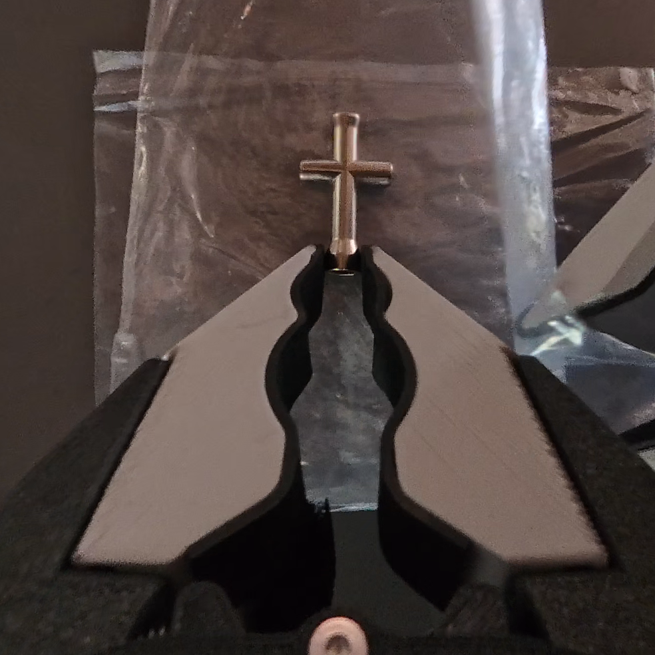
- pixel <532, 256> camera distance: 159 millimetres
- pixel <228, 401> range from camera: 87 millimetres
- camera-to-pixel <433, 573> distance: 73 millimetres
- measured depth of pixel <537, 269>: 158 millimetres
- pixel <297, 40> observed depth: 157 millimetres
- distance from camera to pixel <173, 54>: 152 millimetres
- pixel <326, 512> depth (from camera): 150 millimetres
